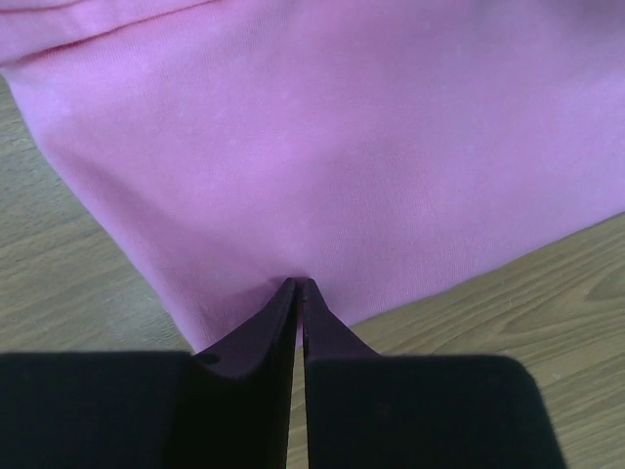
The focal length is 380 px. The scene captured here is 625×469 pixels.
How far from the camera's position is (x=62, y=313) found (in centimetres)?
14.5

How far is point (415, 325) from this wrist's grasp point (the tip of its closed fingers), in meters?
0.060

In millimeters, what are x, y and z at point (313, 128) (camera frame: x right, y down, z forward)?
(0, -38, 130)

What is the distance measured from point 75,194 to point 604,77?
0.194 m

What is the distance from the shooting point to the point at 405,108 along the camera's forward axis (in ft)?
0.439

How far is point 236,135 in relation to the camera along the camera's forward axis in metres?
0.126

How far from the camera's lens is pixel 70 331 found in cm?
14.8

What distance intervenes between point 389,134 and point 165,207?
8.2cm

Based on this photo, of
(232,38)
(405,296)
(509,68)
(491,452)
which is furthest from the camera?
(405,296)

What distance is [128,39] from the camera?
109 mm

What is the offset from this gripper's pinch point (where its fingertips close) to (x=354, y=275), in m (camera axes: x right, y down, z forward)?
(0.022, -0.005, 0.002)

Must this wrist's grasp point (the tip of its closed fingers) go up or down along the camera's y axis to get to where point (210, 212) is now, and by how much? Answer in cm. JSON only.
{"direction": "up", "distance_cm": 2.8}

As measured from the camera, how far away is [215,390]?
0.135 ft

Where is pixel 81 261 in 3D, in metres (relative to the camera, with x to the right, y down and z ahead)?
(-0.086, 0.008, 0.140)

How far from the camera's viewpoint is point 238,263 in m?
0.141

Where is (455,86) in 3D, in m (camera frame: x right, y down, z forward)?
(0.050, -0.054, 0.134)

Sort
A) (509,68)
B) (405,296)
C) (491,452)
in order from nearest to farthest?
(491,452) → (509,68) → (405,296)

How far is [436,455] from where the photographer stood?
0.029 metres

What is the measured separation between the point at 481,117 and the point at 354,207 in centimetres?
5.7

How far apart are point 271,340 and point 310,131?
0.074 meters

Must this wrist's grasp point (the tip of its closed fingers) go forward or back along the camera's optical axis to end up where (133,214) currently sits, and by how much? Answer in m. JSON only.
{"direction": "back", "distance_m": 0.023}

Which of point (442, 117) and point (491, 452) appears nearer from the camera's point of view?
point (491, 452)

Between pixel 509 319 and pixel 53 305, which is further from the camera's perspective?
pixel 509 319

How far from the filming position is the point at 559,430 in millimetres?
210

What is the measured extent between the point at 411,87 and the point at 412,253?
62 millimetres

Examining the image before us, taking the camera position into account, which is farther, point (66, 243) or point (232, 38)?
point (66, 243)

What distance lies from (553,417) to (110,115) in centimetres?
25.1
